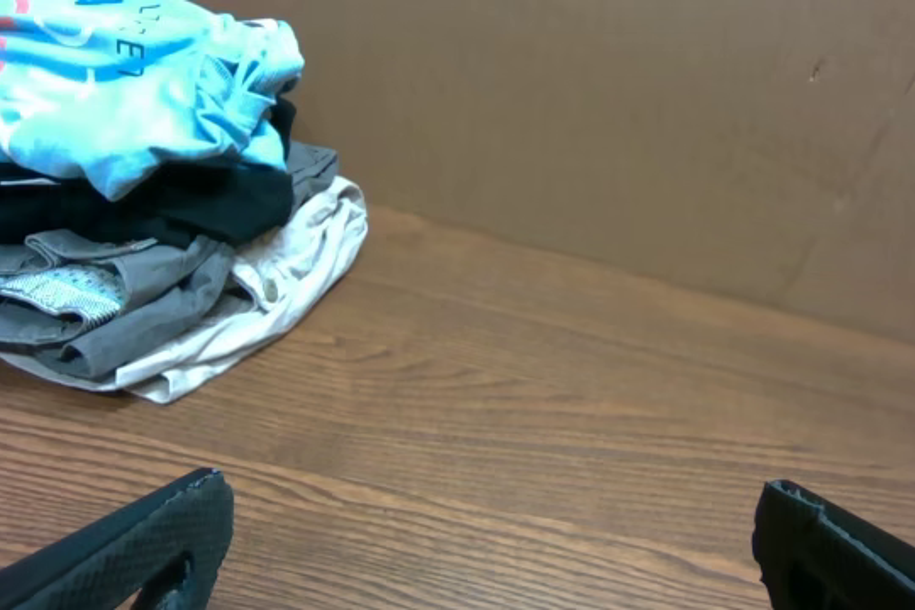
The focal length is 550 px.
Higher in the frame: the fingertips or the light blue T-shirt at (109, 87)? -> the light blue T-shirt at (109, 87)
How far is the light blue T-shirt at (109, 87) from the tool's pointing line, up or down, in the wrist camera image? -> up by 4.7 cm
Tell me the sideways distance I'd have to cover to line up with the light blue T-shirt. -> left by 23.2 cm
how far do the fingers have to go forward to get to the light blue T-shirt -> about 27.8 cm
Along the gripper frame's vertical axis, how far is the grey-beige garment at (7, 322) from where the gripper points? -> down by 5.5 cm
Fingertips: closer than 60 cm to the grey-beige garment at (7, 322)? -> yes
